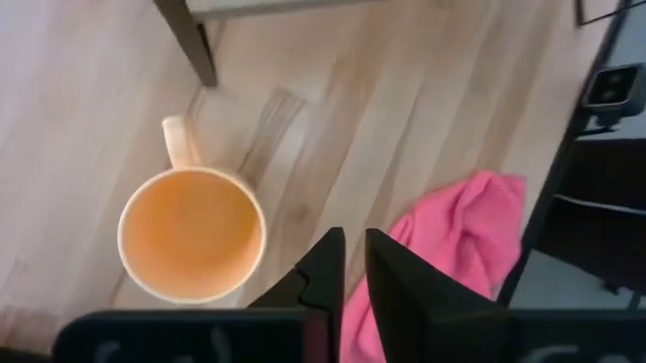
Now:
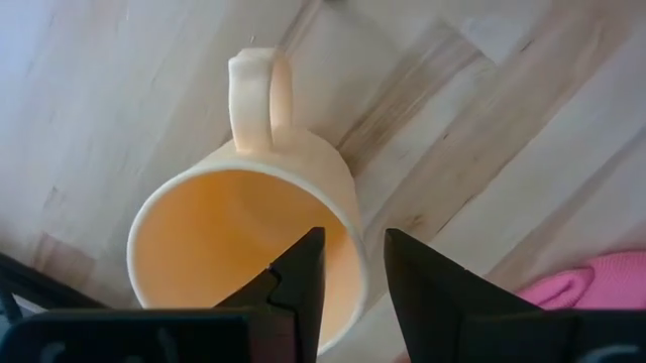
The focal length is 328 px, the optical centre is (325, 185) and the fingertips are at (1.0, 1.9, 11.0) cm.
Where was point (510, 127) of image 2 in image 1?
[337, 138]
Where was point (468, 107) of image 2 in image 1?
[310, 132]
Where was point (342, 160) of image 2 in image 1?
[245, 180]
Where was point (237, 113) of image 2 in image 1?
[172, 145]
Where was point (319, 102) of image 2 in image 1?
[219, 146]
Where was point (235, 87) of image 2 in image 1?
[168, 131]
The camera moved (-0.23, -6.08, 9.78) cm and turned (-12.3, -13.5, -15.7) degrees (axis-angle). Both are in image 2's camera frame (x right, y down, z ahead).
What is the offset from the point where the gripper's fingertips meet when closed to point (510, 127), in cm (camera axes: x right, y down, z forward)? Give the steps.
Match in image 1: (337, 138)
Lens distortion: small
Without the rotation = (337, 138) rotated by (12.3, 13.5, 15.7) degrees = (443, 76)
Shift in x = 443 - 510 = -67 px
Pixels from centre = 443 - 325 = 118 px
Depth = (focal length × move right - pixels from centre × move ahead) / shift = (328 × (-0.23) - 118 × 9.78) / (-67) = (-75.44 - 1154.04) / (-67) = -1229.48 / (-67) = 18.4 cm
Right of the camera = (x - centre x) × depth / focal length = (510 - 325) × 18.4 / 328 = 10.4 cm
Down from the camera = (y - centre y) × depth / focal length = (127 - 185) × 18.4 / 328 = -3.3 cm
Offset = (right, down, depth) - fingertips = (10.4, -3.3, 18.4) - (1.0, 1.9, 11.0) = (9.4, -5.2, 7.4) cm
Is that point where the fingertips would close? no
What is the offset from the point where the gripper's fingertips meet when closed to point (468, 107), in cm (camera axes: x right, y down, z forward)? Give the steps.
Match in image 1: (310, 132)
Lens distortion: small
Without the rotation = (310, 132) rotated by (12.3, 13.5, 15.7) degrees = (415, 63)
Shift in x = 415 - 468 = -53 px
Pixels from centre = 415 - 325 = 90 px
Depth = (focal length × move right - pixels from centre × move ahead) / shift = (328 × (-0.23) - 90 × 9.78) / (-53) = (-75.44 - 880.2) / (-53) = -955.64 / (-53) = 18.0 cm
Right of the camera = (x - centre x) × depth / focal length = (468 - 325) × 18.0 / 328 = 7.8 cm
Down from the camera = (y - centre y) × depth / focal length = (107 - 185) × 18.0 / 328 = -4.3 cm
Offset = (right, down, depth) - fingertips = (7.8, -4.3, 18.0) - (1.0, 1.9, 11.0) = (6.8, -6.2, 7.0) cm
Is that point where the fingertips would close? no
